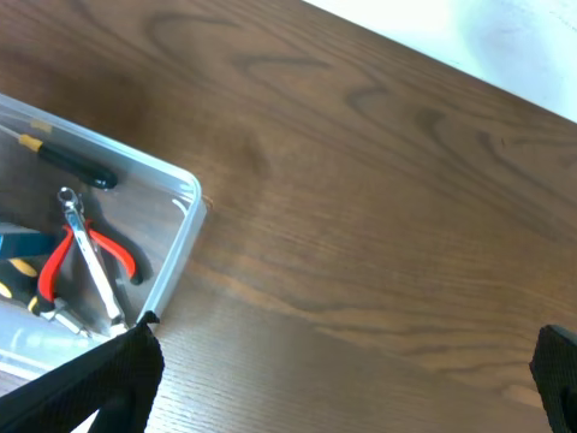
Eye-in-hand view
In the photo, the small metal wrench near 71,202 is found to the left of the gripper.
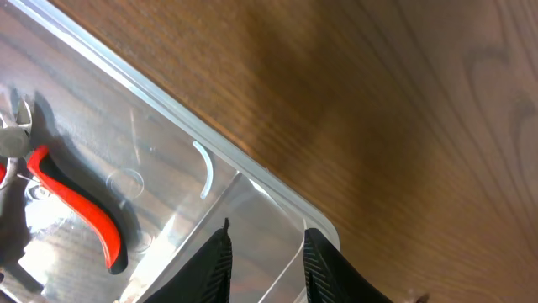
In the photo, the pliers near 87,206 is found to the left of the gripper.
